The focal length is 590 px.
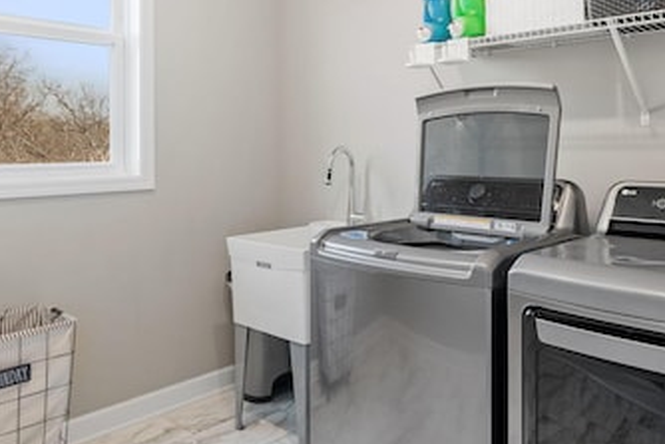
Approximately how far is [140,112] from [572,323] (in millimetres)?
2072

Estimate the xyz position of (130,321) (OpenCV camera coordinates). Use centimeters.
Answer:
(-86, 41, 273)

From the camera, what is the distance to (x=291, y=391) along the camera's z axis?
3043 millimetres

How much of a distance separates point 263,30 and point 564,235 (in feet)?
6.65

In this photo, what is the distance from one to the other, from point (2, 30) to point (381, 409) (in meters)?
1.99

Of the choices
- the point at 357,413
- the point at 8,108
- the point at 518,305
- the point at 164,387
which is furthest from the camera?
the point at 164,387

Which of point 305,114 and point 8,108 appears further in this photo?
point 305,114

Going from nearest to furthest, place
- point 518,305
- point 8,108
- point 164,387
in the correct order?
point 518,305
point 8,108
point 164,387

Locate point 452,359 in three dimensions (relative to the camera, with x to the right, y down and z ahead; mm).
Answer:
(296, 324, 1461)

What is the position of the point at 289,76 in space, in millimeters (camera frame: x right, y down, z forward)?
(-217, -776, 3100)

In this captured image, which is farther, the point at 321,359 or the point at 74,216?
the point at 74,216

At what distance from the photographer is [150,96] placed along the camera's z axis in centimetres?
266

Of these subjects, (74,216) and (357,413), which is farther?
(74,216)

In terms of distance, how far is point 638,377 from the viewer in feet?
3.77

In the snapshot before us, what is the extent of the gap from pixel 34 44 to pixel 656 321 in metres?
2.44

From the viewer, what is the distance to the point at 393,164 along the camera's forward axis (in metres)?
2.64

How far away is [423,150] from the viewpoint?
204 cm

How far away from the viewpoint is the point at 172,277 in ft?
9.35

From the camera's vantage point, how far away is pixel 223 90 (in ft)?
9.62

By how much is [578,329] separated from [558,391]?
163 millimetres

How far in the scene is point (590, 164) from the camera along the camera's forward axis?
1.98 metres

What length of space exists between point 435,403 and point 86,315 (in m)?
1.66

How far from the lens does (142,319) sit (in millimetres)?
2770
